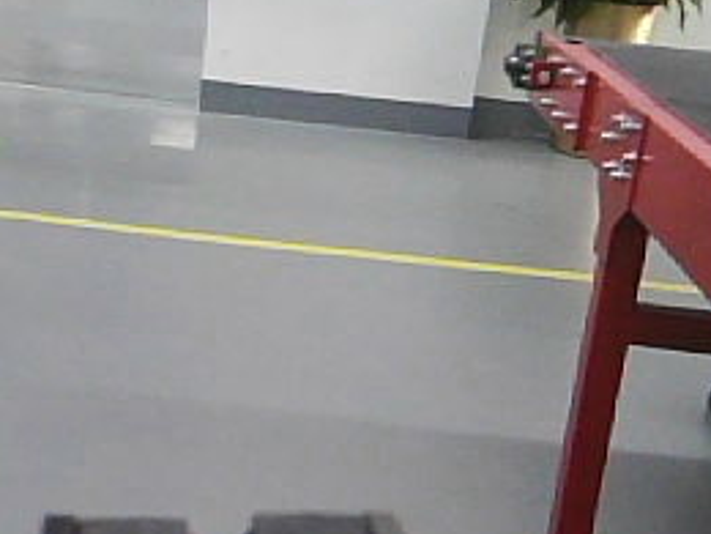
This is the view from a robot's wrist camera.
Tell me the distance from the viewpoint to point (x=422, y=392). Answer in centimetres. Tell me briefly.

Close to 255 centimetres.

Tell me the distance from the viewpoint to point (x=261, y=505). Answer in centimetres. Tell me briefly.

Close to 205 centimetres.

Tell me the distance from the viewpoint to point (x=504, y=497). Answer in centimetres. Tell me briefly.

Close to 221 centimetres.

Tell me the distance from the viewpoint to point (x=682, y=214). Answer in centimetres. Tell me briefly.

Close to 123 centimetres.

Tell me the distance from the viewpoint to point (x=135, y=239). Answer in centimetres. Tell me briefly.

Close to 318 centimetres.

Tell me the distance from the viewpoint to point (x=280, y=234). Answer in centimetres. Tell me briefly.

Close to 335 centimetres.

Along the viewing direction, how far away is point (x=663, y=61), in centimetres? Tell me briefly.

Around 177 centimetres.

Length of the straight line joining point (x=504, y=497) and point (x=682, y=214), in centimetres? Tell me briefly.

About 106 centimetres apart.

